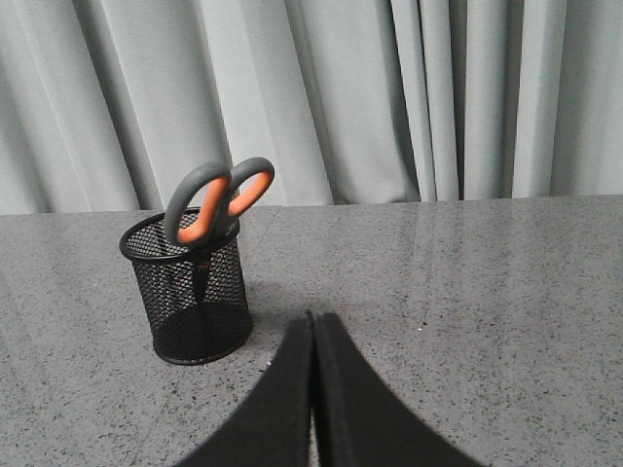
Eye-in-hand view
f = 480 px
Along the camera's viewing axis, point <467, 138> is 57.4 cm out.
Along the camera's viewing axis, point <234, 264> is 36.0 cm out.
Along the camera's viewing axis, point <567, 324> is 36.0 cm out.
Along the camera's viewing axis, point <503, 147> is 58.4 cm out.
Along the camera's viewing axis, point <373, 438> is 6.6 cm out.
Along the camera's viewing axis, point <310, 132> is 61.8 cm out.
